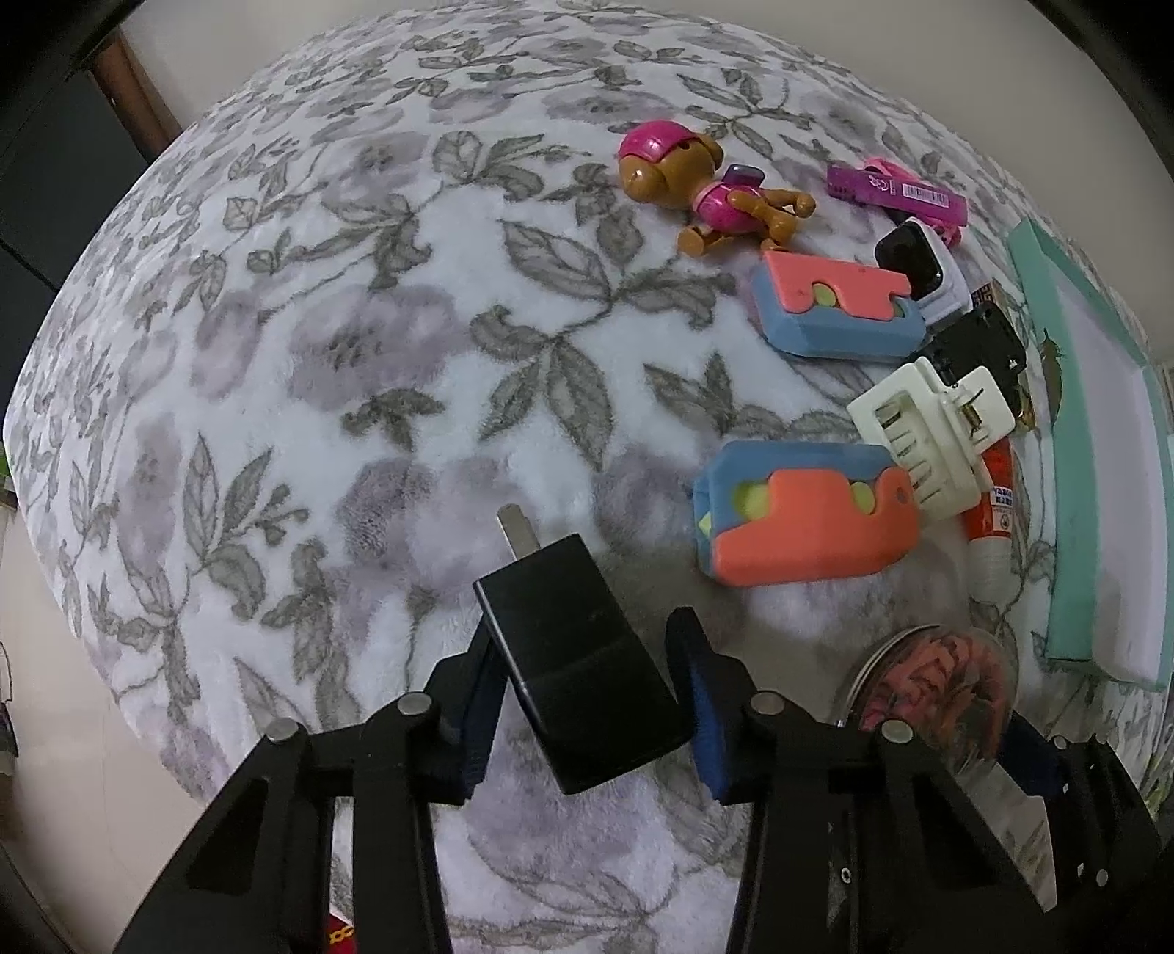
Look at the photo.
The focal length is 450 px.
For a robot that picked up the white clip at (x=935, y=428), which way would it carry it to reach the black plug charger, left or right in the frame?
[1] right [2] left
2
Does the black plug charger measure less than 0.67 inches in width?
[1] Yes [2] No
2
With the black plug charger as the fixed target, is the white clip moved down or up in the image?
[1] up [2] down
2
